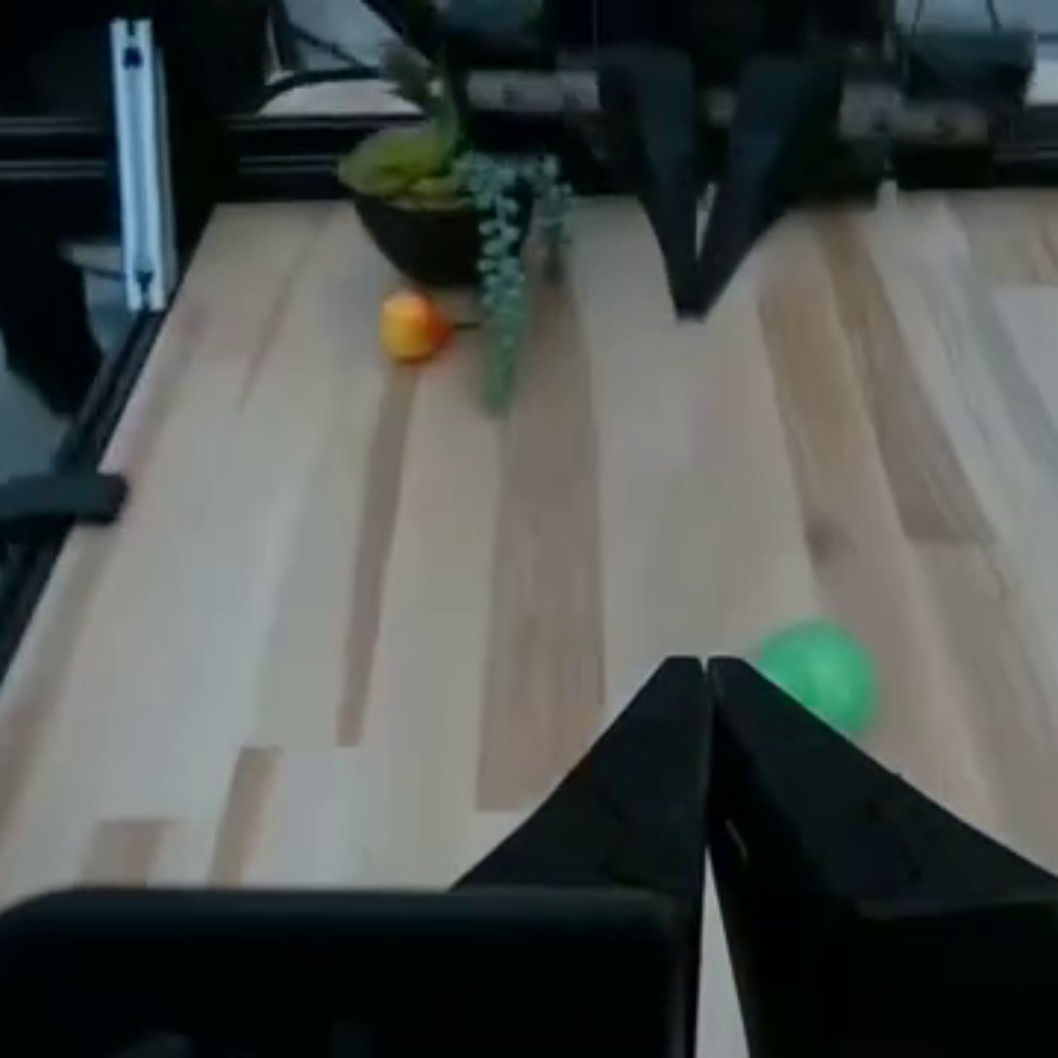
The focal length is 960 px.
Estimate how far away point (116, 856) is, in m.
0.320
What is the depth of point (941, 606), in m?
0.388
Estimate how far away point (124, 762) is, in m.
0.342
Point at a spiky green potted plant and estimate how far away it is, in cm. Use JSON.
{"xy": [454, 204], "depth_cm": 47.7}
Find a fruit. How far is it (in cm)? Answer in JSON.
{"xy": [415, 324], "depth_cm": 47.6}
